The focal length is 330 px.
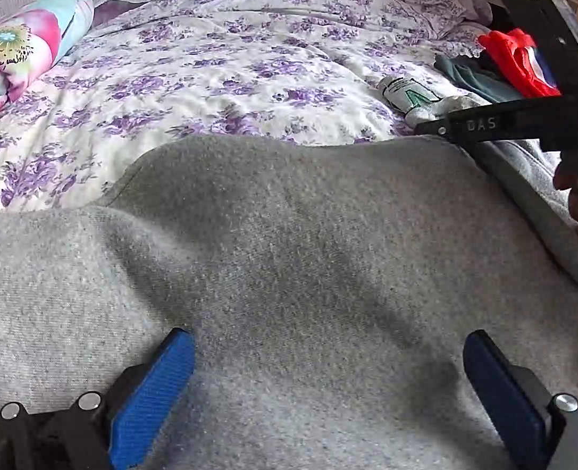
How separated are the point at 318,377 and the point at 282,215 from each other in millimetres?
57

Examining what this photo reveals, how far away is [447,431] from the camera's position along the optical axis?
0.08 metres

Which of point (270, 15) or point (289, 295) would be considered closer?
point (289, 295)

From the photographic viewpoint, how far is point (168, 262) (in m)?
0.11

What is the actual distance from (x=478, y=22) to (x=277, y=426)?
3.133 ft

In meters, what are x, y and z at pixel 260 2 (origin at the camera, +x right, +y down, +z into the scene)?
(-0.069, -0.452, 0.521)

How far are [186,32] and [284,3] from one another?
0.20 metres

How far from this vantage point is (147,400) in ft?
0.24

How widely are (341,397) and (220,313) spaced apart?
4.8 cm

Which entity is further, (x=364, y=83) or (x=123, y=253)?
(x=364, y=83)

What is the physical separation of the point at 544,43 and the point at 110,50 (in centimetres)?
58.2

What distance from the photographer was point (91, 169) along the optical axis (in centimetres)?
19.7

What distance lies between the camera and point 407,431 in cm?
8.5

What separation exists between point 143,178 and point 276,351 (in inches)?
3.82

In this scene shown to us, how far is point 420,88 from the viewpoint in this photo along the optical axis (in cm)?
27.5

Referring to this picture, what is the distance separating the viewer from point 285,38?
1.532 ft

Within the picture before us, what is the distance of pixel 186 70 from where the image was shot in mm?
338

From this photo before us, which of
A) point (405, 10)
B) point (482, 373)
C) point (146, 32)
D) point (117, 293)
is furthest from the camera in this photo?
point (405, 10)

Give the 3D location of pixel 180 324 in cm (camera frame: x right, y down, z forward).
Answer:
(-3.8, 3.0, 10.6)

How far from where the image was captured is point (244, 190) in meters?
0.12

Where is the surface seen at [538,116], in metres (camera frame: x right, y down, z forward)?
(0.112, -0.056, 0.110)

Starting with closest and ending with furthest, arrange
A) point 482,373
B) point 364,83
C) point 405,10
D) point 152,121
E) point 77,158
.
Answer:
point 482,373
point 77,158
point 152,121
point 364,83
point 405,10

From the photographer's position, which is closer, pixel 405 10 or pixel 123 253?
pixel 123 253
